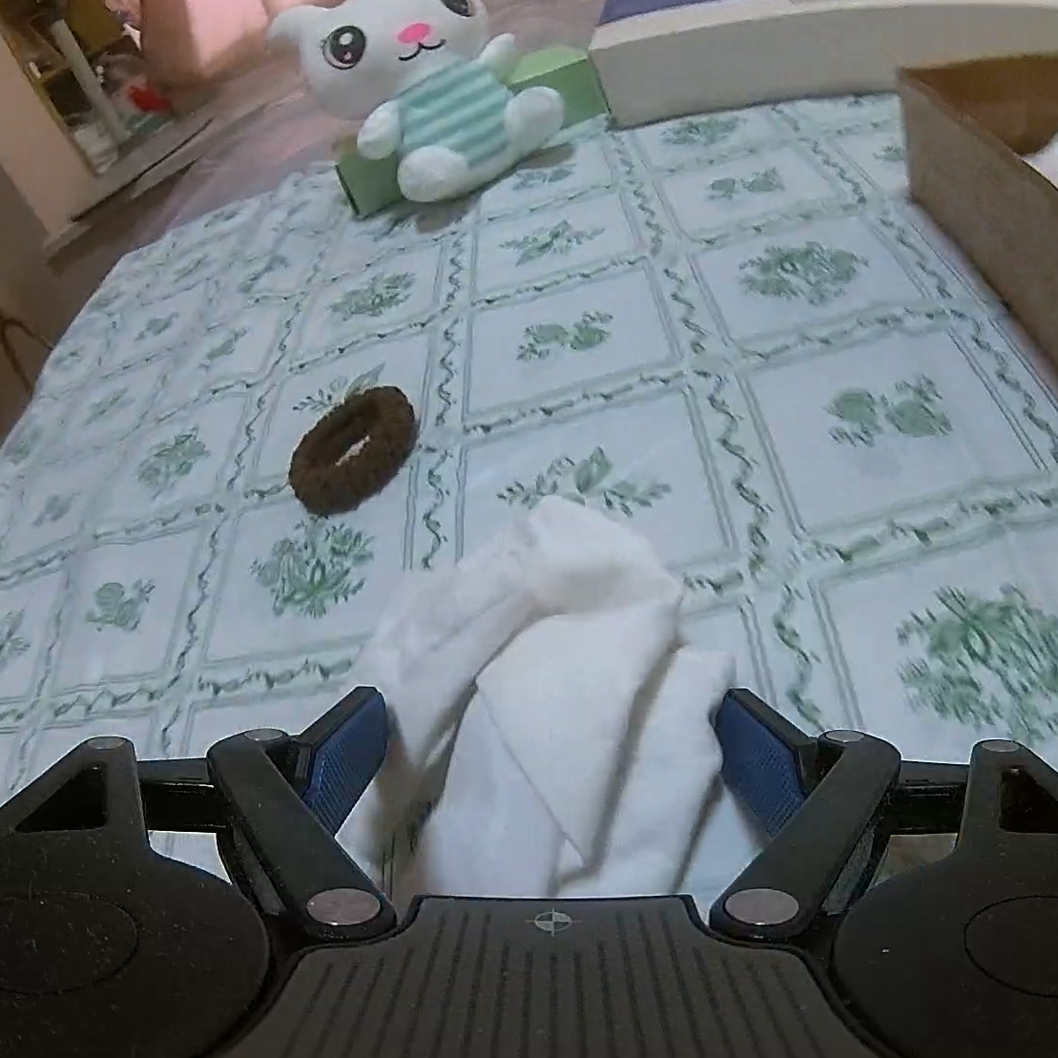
### Determine if the brown scrunchie sits right or left of the blue-topped white box seen at (704, 35) in the picture. Return JSON.
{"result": "left"}

### To bring the white cloth seen at (550, 703) to the brown scrunchie, is the motion to the right or to the left in the image? Return JSON.
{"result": "left"}

### What horizontal direction, left or right, takes the blue-topped white box seen at (704, 35) to the white plush rabbit in this picture? Return JSON.
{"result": "left"}

### Which is it for the blue-topped white box seen at (704, 35) to reach the white cloth seen at (550, 703): farther from the camera, or closer to it? Return JSON.
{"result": "closer"}

### Direction in the image for moving the blue-topped white box seen at (704, 35) to the brown scrunchie? Answer up or down. Return JSON.
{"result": "down"}

### Hey, can you tell me if the brown scrunchie is narrower than 7 cm? Return JSON.
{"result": true}

### Is the white cloth seen at (550, 703) farther from the camera or closer to it than the white plush rabbit? Return JSON.
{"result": "closer"}

